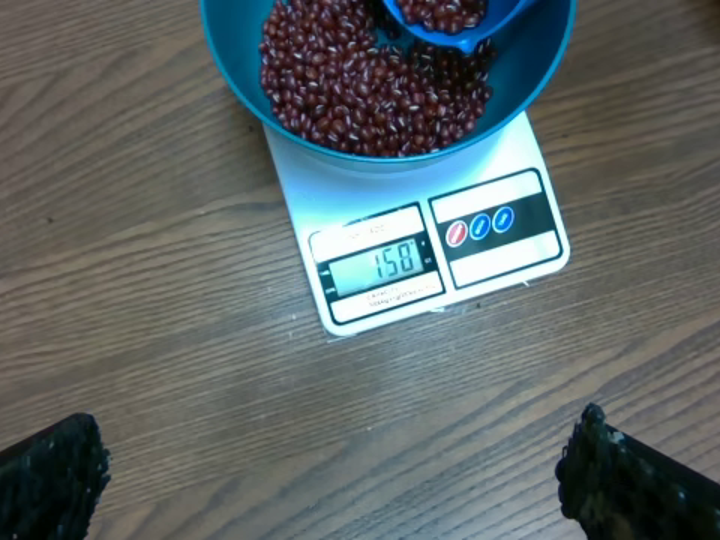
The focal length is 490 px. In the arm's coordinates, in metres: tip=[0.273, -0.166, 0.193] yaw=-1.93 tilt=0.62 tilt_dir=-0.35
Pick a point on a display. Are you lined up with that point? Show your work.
Display: at (387, 263)
Where the gripper would land if it went straight down: (341, 381)
Gap right in the image: about 0.026 m
Gap up in the image: about 0.068 m
Image right, in the arm's axes = (cos(yaw), sin(yaw)) = (cos(-1.93), sin(-1.93)) = (-0.352, -0.936)
Image up, in the arm's axes = (-sin(yaw), cos(yaw)) = (0.936, -0.352)
Move = gap right * image right + gap up * image up = 0.026 * (-0.352, -0.936) + 0.068 * (0.936, -0.352) = (0.054, -0.048) m
Goal = tip + move = (0.273, -0.166) + (0.054, -0.048) = (0.327, -0.214) m
Length of the move = sqrt(0.054^2 + (-0.048)^2) = 0.072 m
Lined up (within 0.02 m)? 0.072 >= 0.02, so no
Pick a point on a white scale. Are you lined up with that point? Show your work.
White scale: at (423, 237)
Where the gripper would land if it went straight down: (341, 381)
Gap right in the image: about 0.047 m
Gap up in the image: about 0.083 m
Image right, in the arm's axes = (cos(yaw), sin(yaw)) = (cos(-1.93), sin(-1.93)) = (-0.352, -0.936)
Image up, in the arm's axes = (-sin(yaw), cos(yaw)) = (0.936, -0.352)
Move = gap right * image right + gap up * image up = 0.047 * (-0.352, -0.936) + 0.083 * (0.936, -0.352) = (0.061, -0.073) m
Goal = tip + move = (0.273, -0.166) + (0.061, -0.073) = (0.334, -0.239) m
Length of the move = sqrt(0.061^2 + (-0.073)^2) = 0.095 m
Lined up (within 0.02 m)? 0.095 >= 0.02, so no
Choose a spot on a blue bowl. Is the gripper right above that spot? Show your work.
Blue bowl: at (530, 39)
Where the gripper would land if it went straight down: (341, 381)
Gap right in the image: about 0.090 m
Gap up in the image: about 0.168 m
Image right, in the arm's axes = (cos(yaw), sin(yaw)) = (cos(-1.93), sin(-1.93)) = (-0.352, -0.936)
Image up, in the arm's axes = (-sin(yaw), cos(yaw)) = (0.936, -0.352)
Move = gap right * image right + gap up * image up = 0.090 * (-0.352, -0.936) + 0.168 * (0.936, -0.352) = (0.126, -0.143) m
Goal = tip + move = (0.273, -0.166) + (0.126, -0.143) = (0.399, -0.309) m
Length of the move = sqrt(0.126^2 + (-0.143)^2) = 0.191 m
Lined up (within 0.02 m)? 0.191 >= 0.02, so no
